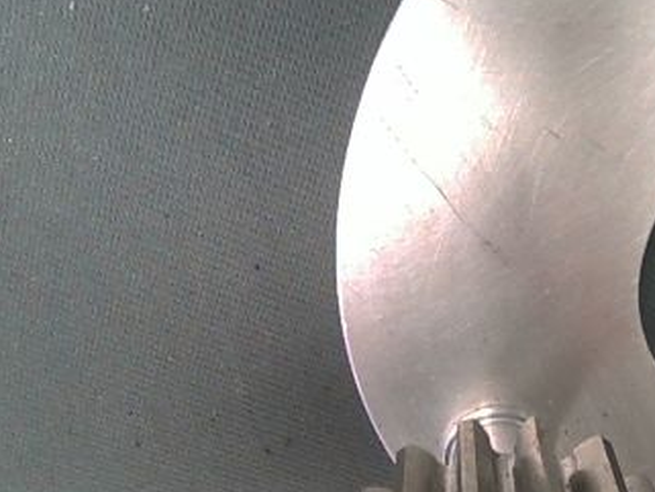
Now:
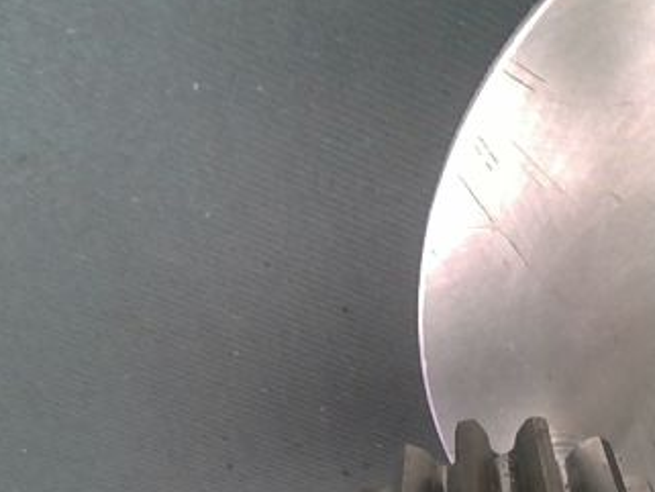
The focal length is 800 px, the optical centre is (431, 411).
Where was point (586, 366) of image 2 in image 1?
[526, 328]
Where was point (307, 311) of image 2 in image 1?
[213, 268]
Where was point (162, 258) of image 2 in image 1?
[45, 208]
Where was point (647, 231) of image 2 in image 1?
[591, 175]
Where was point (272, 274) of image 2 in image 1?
[172, 226]
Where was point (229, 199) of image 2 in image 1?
[118, 139]
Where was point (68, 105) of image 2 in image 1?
out of view
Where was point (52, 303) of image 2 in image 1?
out of view
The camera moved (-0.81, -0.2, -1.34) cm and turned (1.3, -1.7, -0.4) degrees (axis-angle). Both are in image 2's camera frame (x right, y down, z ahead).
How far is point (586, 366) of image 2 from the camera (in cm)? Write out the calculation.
Match in image 1: (526, 328)
Lens distortion: small
Corrected for the turn = (526, 328) rotated by (-1.3, 1.7, 0.4) degrees = (550, 347)
Parallax in x = 550 - 586 = -36 px
Pixels from centre = 550 - 431 = 119 px
Depth = (focal length * move right - pixels from centre * move ahead) / parallax = (800 * (-0.81) - 119 * (-1.34)) / (-36) = (-648 - (-159.46)) / (-36) = -488.54 / (-36) = 13.6 cm
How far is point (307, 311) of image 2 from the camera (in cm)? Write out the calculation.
Match in image 1: (213, 268)
Lens distortion: small
Corrected for the turn = (213, 268) rotated by (-1.3, 1.7, 0.4) degrees = (240, 286)
Parallax in x = 240 - 307 = -67 px
Pixels from centre = 240 - 431 = -191 px
Depth = (focal length * move right - pixels from centre * move ahead) / parallax = (800 * (-0.81) - (-191) * (-1.34)) / (-67) = (-648 - 255.94) / (-67) = -903.94 / (-67) = 13.5 cm
